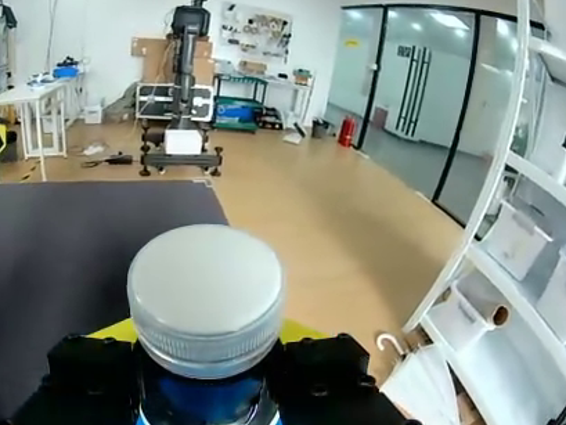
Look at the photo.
- Find the distance between the grey cap near column 206, row 299 and the camera.
Options: 0.04 metres | 0.07 metres
- 0.07 metres
- Find the distance between pixel column 224, row 53 and the camera.
Options: 3.66 metres | 1.69 metres
- 3.66 metres
- Find the distance between pixel column 244, row 277 and the camera.
Options: 0.12 metres | 0.04 metres | 0.03 metres | 0.07 metres
- 0.07 metres
- Find the distance between pixel column 177, row 87 and the camera.
Options: 1.03 metres | 2.08 metres
- 2.08 metres
- Find the distance between pixel column 432, row 323 and the camera.
Options: 0.74 metres | 0.46 metres | 1.19 metres | 0.29 metres
- 1.19 metres
- Find the distance between pixel column 155, row 122 and the camera.
Options: 3.08 metres | 5.29 metres | 1.80 metres
- 3.08 metres
